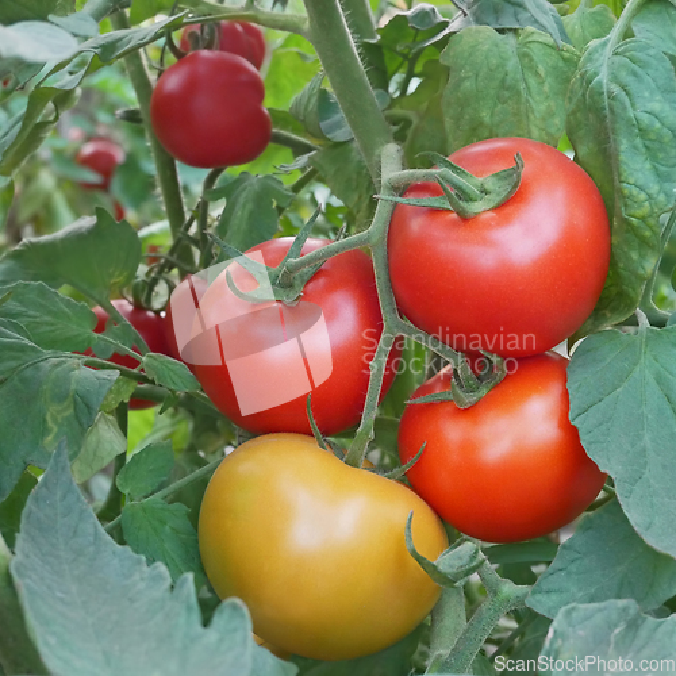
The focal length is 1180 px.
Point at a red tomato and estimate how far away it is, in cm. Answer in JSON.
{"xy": [503, 254], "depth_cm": 35.1}
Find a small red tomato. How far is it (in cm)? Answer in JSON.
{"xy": [502, 456], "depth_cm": 37.0}
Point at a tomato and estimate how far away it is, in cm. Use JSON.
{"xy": [318, 548], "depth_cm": 36.1}
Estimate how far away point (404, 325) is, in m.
0.377
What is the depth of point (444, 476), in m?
0.380
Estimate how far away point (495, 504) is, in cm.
37.3
